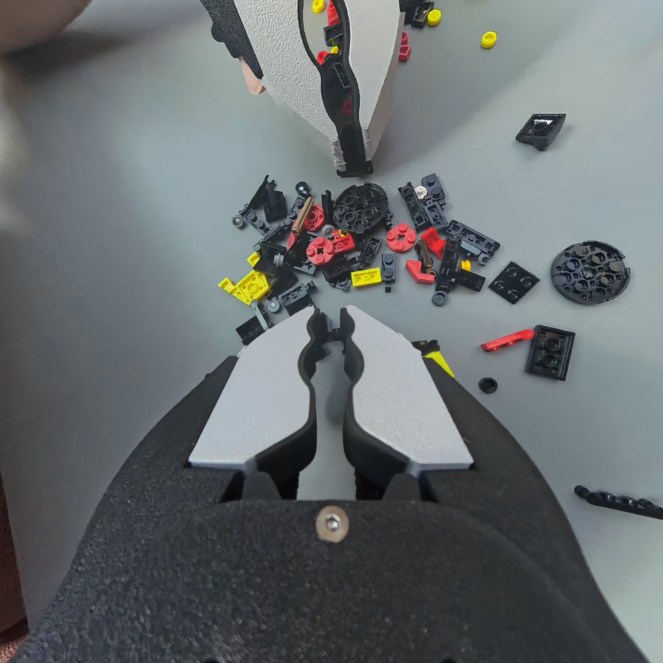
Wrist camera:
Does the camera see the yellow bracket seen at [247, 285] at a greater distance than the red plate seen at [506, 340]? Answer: yep
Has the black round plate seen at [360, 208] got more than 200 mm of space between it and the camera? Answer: nope
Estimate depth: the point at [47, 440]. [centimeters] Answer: 18.4 cm
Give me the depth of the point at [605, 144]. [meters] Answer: 0.147 m
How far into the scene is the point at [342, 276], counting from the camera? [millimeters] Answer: 160 mm
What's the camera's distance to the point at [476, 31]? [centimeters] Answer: 16.9 cm
